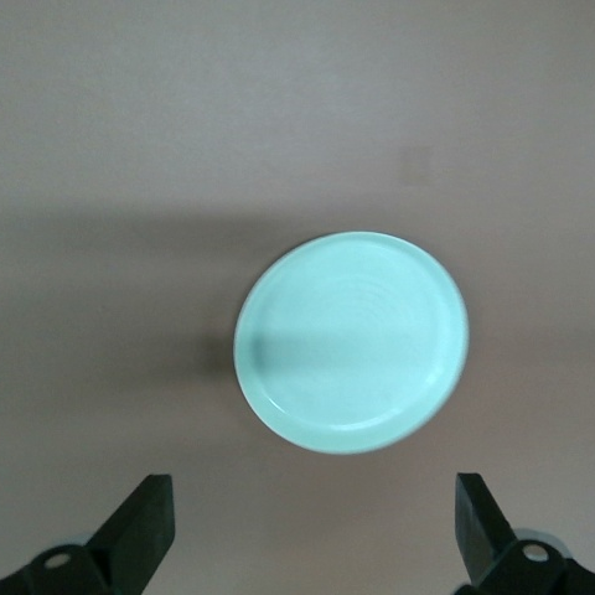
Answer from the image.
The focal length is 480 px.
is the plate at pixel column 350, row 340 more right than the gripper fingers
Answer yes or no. Yes.
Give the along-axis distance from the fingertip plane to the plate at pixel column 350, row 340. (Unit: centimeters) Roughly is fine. Still 23cm.
